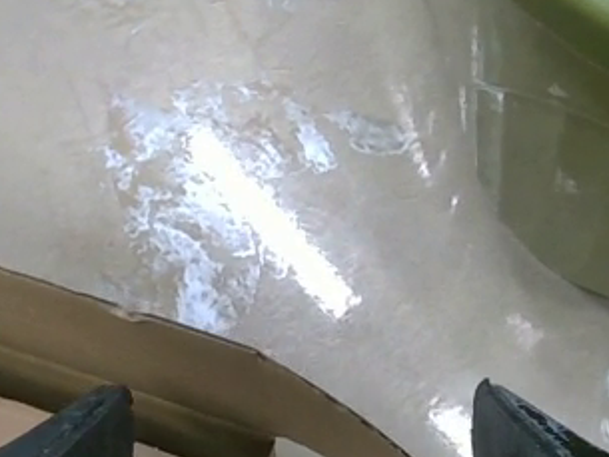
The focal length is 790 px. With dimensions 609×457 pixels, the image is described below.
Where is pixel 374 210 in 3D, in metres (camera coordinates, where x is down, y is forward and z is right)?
(-0.006, 0.274, 0.024)

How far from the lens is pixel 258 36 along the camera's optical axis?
30.7 cm

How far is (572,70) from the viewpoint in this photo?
0.128 metres

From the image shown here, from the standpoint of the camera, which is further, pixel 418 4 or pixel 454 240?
pixel 418 4

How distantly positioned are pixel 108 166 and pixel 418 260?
121 millimetres

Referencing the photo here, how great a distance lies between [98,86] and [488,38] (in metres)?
0.194

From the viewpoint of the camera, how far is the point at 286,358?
261mm

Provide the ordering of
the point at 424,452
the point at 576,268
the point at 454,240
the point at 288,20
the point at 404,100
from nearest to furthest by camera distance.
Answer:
the point at 576,268 → the point at 424,452 → the point at 454,240 → the point at 404,100 → the point at 288,20

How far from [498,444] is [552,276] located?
5.58 inches

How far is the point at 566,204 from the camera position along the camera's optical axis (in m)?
0.182

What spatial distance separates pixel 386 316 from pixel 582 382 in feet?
0.214

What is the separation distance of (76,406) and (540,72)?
0.320 feet

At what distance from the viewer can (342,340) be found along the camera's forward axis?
0.853ft

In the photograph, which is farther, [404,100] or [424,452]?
[404,100]

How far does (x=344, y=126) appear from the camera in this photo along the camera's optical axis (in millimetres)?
288

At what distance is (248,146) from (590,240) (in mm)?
139

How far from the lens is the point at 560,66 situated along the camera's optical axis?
0.130 m

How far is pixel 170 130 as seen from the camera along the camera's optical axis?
29.9cm

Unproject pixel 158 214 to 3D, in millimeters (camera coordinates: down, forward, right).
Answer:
(-5, 287, -53)

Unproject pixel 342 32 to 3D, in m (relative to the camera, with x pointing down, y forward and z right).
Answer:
(-0.072, 0.302, 0.014)

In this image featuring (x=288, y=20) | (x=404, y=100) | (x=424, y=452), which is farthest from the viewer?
(x=288, y=20)

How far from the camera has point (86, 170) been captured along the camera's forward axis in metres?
0.299
